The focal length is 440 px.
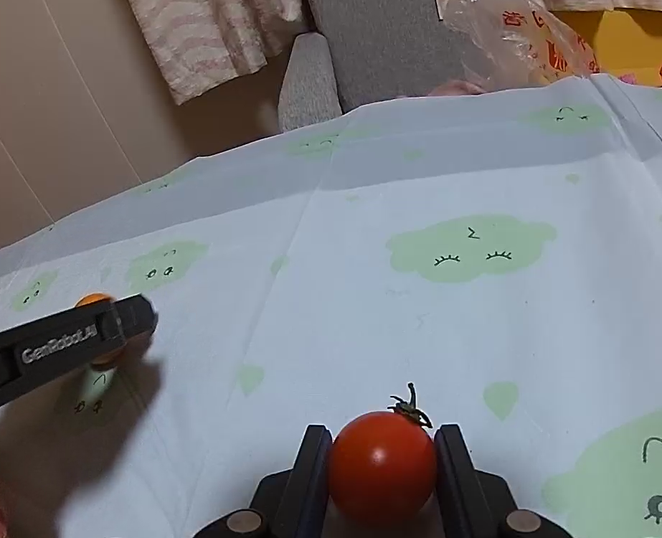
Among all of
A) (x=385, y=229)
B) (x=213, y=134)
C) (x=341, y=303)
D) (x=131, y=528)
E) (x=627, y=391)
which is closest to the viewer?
(x=627, y=391)

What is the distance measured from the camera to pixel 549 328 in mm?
136

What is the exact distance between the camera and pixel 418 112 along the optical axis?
0.298m

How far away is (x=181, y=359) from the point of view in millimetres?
189

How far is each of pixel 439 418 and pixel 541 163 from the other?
6.03 inches

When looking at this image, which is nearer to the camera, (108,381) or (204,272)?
(108,381)

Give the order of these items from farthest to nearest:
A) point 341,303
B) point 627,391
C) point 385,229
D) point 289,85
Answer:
point 289,85 → point 385,229 → point 341,303 → point 627,391

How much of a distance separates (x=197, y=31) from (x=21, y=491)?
927mm

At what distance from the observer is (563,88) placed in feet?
0.874

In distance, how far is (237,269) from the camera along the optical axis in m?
0.225

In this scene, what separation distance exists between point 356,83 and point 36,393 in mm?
756

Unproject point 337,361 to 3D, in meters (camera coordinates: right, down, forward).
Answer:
(0.002, 0.034, 0.157)

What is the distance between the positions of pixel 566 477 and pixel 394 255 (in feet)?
0.390

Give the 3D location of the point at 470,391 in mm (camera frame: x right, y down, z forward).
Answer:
(44, 38, 129)

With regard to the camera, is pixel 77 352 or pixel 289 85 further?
pixel 289 85

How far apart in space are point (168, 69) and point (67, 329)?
2.984ft

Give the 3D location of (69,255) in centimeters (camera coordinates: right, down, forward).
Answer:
(-23.3, -1.8, 34.2)

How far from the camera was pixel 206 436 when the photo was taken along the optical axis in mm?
151

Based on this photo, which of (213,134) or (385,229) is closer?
(385,229)

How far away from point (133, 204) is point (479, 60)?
1.204 ft

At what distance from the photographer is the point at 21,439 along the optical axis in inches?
7.41

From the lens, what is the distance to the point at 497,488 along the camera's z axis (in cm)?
8.3

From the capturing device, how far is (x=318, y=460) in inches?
3.87
